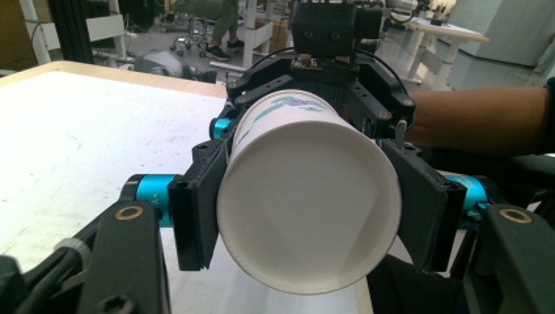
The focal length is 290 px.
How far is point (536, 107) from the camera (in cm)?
30.3
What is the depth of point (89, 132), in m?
0.352
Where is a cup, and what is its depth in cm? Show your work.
Location: (308, 202)
Endpoints: (242, 268), (359, 132)
Span in the image = sqrt((359 - 242)**2 + (268 - 132)**2) = 179 px
Real span ~ 5.2 cm
Distance = focal length * real span / span in the image = 290 * 5.2 / 179 = 8.4 cm
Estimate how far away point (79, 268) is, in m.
0.061
